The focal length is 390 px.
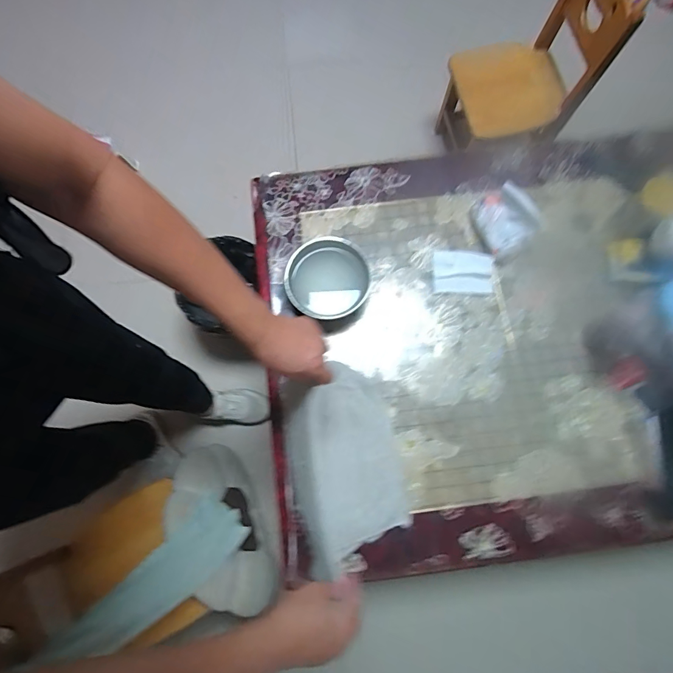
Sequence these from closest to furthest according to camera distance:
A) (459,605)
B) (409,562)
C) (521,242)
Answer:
(409,562) < (521,242) < (459,605)

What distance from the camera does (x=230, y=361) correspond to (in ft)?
3.898

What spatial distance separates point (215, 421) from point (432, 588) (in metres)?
0.962

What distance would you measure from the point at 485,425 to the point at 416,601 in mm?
946

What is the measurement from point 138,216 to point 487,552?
0.726 metres

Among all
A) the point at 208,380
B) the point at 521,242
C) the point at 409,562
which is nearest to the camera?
the point at 409,562

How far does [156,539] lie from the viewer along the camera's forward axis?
2.938ft

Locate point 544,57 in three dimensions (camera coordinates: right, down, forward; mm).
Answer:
(623, -837, 1184)

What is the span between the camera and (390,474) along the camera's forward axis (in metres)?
0.700

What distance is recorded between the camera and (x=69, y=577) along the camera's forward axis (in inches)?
31.97

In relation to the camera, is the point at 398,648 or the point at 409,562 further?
the point at 398,648

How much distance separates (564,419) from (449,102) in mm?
1110

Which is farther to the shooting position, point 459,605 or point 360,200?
point 459,605

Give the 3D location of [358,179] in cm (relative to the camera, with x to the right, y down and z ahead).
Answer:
(4.6, -33.4, 84.0)

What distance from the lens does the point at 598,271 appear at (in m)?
0.801

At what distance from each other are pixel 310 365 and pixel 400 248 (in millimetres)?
420

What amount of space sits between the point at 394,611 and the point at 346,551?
0.855 m

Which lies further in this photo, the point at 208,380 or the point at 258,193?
the point at 208,380

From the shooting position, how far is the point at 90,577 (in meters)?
0.818

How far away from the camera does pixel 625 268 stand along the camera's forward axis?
2.586 ft

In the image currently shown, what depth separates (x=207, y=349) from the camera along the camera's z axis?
3.824 ft

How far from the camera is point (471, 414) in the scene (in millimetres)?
733

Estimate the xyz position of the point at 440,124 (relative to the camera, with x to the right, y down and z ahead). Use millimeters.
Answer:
(370, -756, 1408)
